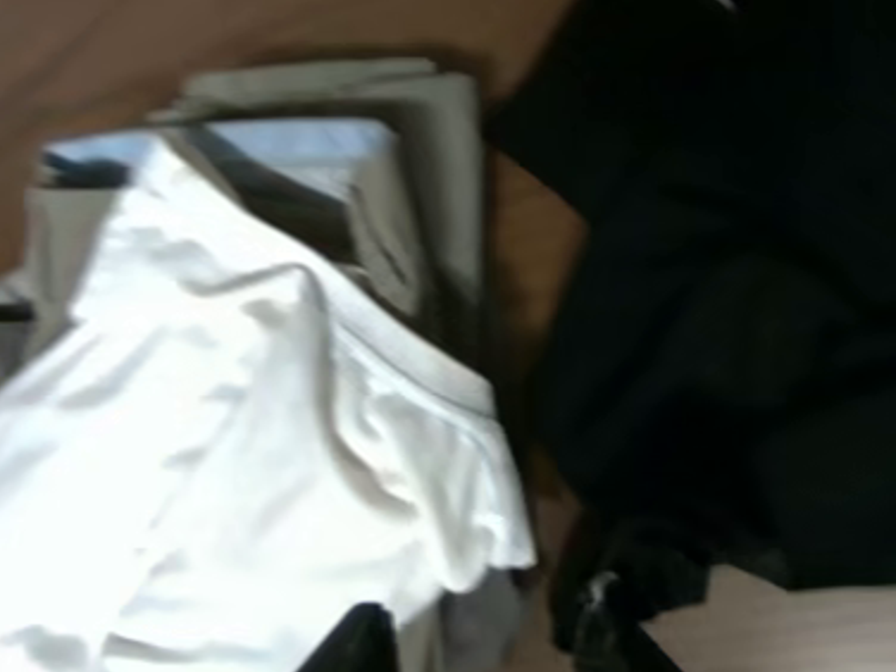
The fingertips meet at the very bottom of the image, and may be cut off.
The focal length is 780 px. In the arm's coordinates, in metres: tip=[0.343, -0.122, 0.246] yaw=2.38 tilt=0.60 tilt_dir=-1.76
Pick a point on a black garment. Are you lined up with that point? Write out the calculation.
Black garment: pixel (892, 377)
Where the gripper would land if lowered straight down: (684, 476)
Offset right in the image ≈ 0.077 m
Offset up in the image ≈ 0.041 m
Image right, in the arm's axes = (cos(yaw), sin(yaw)) = (cos(2.38), sin(2.38)) = (-0.724, 0.690)
Image up, in the arm's axes = (-sin(yaw), cos(yaw)) = (-0.690, -0.724)
Move = offset right * image right + offset up * image up = 0.077 * (-0.724, 0.690) + 0.041 * (-0.690, -0.724) = (-0.084, 0.023) m
Goal = tip + move = (0.343, -0.122) + (-0.084, 0.023) = (0.259, -0.099) m
Distance to move = sqrt((-0.084)^2 + 0.023^2) = 0.087 m
Lined up (within 0.02 m)? 0.087 >= 0.02, so no
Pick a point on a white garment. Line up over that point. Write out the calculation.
White garment: pixel (229, 473)
Where the gripper would land if lowered straight down: (684, 476)
Offset right in the image ≈ -0.160 m
Offset up in the image ≈ 0.001 m
Image right, in the arm's axes = (cos(yaw), sin(yaw)) = (cos(2.38), sin(2.38)) = (-0.724, 0.690)
Image up, in the arm's axes = (-sin(yaw), cos(yaw)) = (-0.690, -0.724)
Move = offset right * image right + offset up * image up = -0.160 * (-0.724, 0.690) + 0.001 * (-0.690, -0.724) = (0.115, -0.111) m
Goal = tip + move = (0.343, -0.122) + (0.115, -0.111) = (0.458, -0.233) m
Distance to move = sqrt(0.115^2 + (-0.111)^2) = 0.160 m
Already lined up (within 0.02 m)? 0.160 >= 0.02, so no
